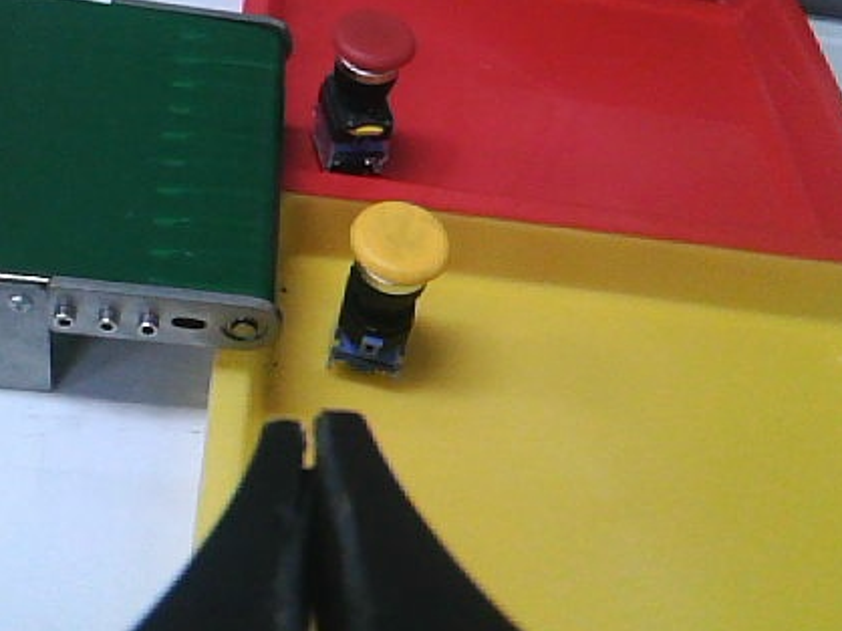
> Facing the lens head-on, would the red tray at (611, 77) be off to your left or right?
Left.
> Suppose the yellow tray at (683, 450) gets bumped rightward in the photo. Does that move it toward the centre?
No.
